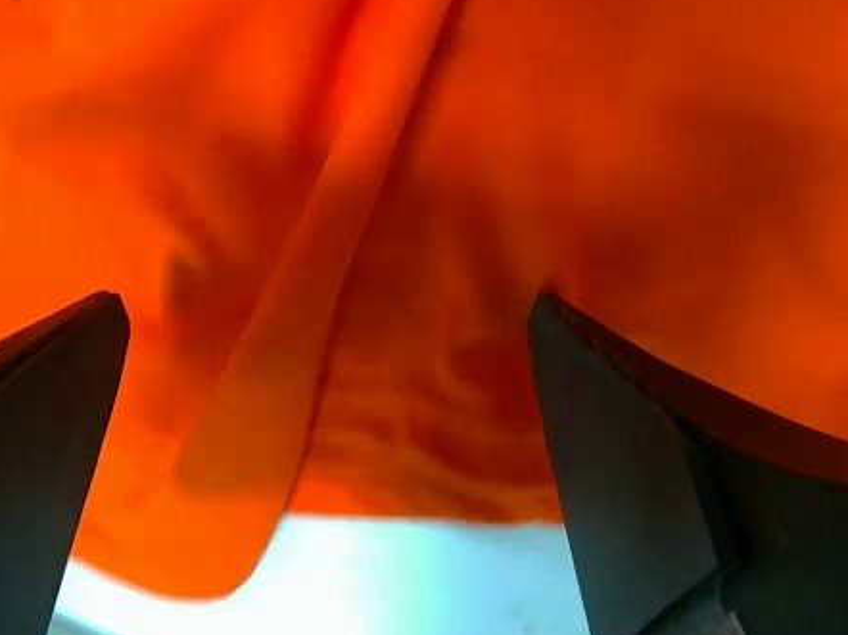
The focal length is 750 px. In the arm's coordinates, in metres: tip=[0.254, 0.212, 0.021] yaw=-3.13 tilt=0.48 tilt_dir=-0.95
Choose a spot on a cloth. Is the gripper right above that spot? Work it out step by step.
Cloth: pixel (323, 58)
Going straight down, the gripper lands at: (339, 290)
Offset right in the picture ≈ -0.002 m
Offset up in the picture ≈ 0.049 m
Picture right, in the arm's axes = (cos(yaw), sin(yaw)) = (cos(-3.13), sin(-3.13)) = (-1.000, -0.012)
Picture up, in the arm's axes = (-sin(yaw), cos(yaw)) = (0.012, -1.000)
Move = offset right · picture right + offset up · picture up = -0.002 · (-1.000, -0.012) + 0.049 · (0.012, -1.000) = (0.003, -0.049) m
New position = tip + move = (0.254, 0.212) + (0.003, -0.049) = (0.257, 0.163) m
Distance to move = √(0.003² + (-0.049)²) = 0.049 m
Lined up (within 0.02 m)? 0.049 ≥ 0.02, so no
